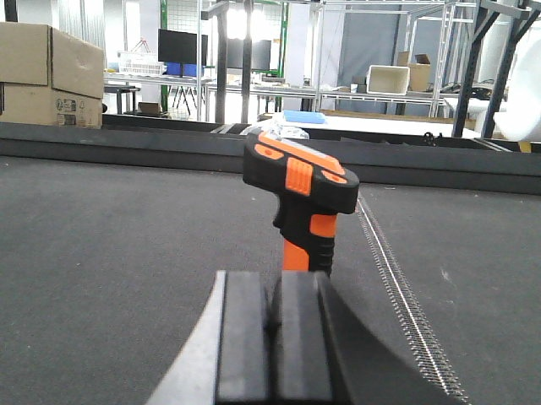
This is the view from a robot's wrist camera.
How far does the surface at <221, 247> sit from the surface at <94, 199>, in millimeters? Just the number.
292
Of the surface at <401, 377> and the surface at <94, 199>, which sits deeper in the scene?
surface at <94, 199>
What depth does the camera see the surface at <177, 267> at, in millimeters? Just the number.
509
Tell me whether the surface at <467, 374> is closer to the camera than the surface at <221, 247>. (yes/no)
Yes
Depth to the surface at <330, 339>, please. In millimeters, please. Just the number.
87
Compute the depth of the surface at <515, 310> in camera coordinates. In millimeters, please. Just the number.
457
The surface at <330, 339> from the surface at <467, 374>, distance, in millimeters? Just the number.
333
